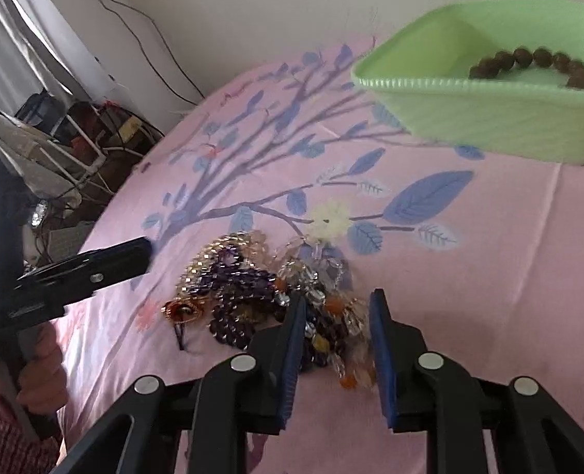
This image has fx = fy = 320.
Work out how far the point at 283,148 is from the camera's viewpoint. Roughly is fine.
About 11 inches.

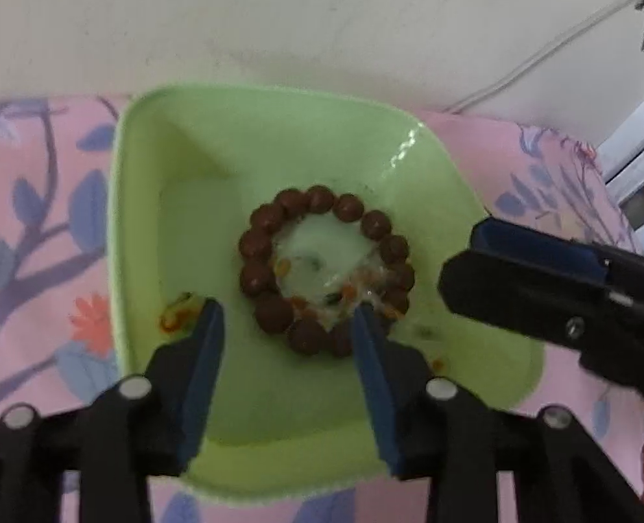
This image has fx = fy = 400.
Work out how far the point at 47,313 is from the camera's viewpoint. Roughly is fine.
About 5 inches.

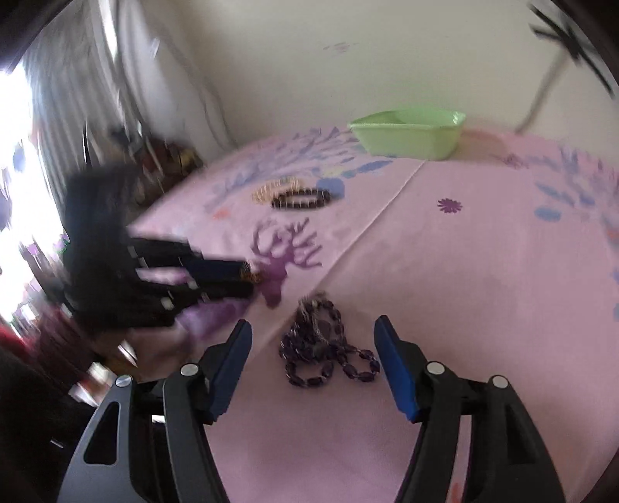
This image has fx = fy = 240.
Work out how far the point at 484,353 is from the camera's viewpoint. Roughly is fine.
About 4 inches.

